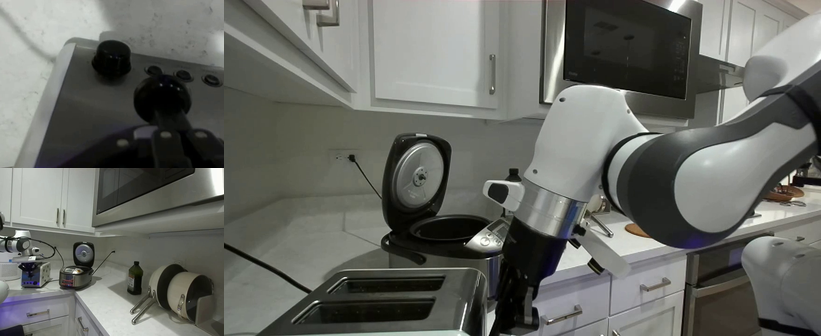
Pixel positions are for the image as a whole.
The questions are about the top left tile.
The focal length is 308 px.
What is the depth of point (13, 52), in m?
0.29
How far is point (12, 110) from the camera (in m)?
0.34
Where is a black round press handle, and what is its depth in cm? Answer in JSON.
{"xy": [162, 97], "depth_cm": 16.7}
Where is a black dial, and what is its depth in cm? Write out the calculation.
Pixel: (112, 58)
Edge pixels: (111, 39), (111, 78)
Apparent span = 78 − 39 = 39 px
Real span ≈ 2.9 cm
Distance from the camera = focal length × real span ÷ apparent span = 308 × 2.9 ÷ 39 = 22.9 cm
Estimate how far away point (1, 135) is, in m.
0.37
